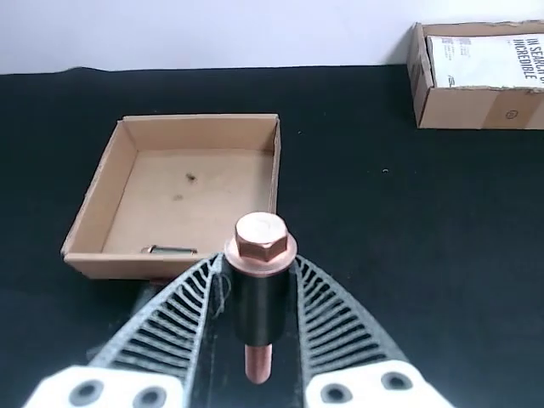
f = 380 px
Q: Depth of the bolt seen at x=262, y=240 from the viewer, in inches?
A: Close to 4.5in.
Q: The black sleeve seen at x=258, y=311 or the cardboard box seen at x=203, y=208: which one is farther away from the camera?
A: The more distant is the cardboard box.
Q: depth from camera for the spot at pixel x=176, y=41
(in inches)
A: That's 18.8in.
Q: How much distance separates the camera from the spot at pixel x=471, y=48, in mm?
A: About 394mm from the camera.
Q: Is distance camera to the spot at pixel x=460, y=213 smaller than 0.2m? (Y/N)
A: N
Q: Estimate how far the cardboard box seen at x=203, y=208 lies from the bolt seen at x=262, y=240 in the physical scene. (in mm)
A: It's about 262mm.
